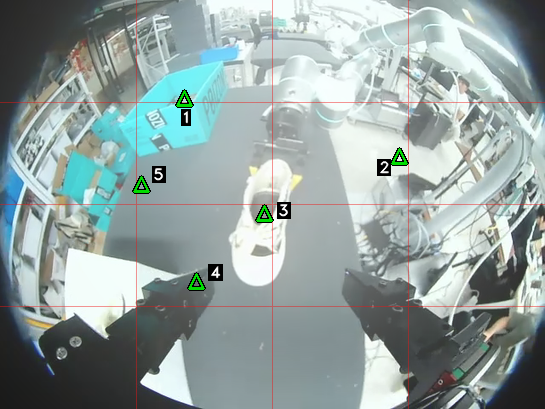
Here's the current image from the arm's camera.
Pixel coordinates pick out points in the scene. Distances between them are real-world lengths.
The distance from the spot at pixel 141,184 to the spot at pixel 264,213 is 0.397 m.
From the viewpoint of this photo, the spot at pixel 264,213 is 0.314 m away.
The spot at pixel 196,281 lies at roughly 0.080 m from the camera.
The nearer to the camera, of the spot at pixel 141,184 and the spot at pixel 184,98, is the spot at pixel 141,184.
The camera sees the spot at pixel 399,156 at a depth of 1.573 m.
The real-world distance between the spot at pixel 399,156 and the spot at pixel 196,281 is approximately 2.122 m.
